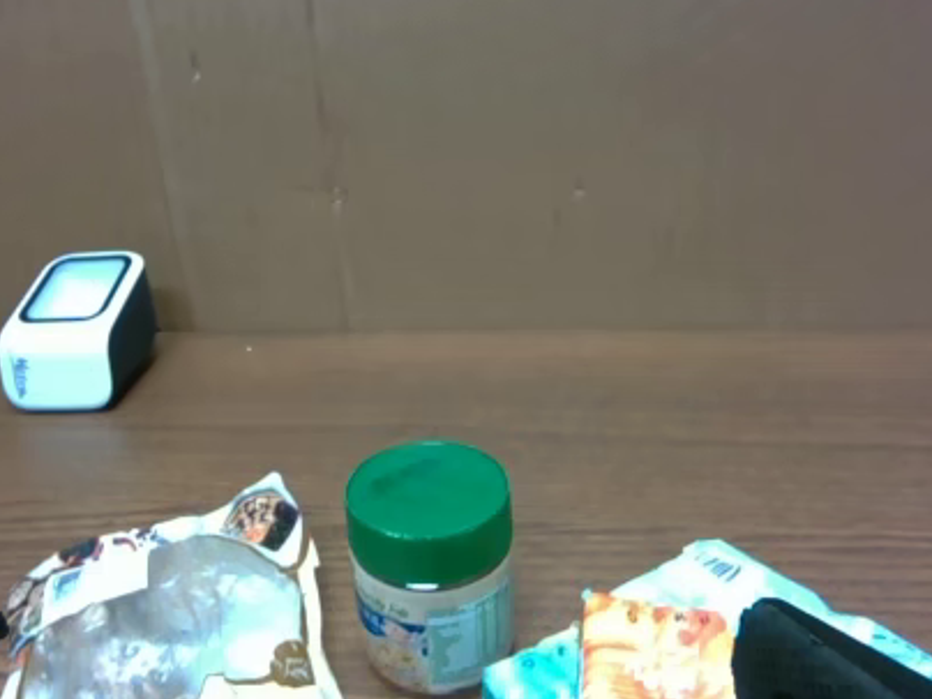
With x increasing toward the image's left edge, which of the green-lidded jar or the white barcode scanner has the larger x? Answer: the white barcode scanner
With one ping from a sonar on the camera, would it pick up the echo off the white barcode scanner before the one off the pale pouch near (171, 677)? Answer: no
Trimming a strip off just one side edge, which side, left or right, would you crop to cut out the green-lidded jar but keep the white barcode scanner? Answer: right
Which half of the picture would contain the pale pouch, right or left, after a flip that keeps the top and bottom edges where they are? Answer: right
Using screen coordinates where y increases downward, is the dy needed to move a cursor from the green-lidded jar to the pale pouch negative or positive? Answer: positive
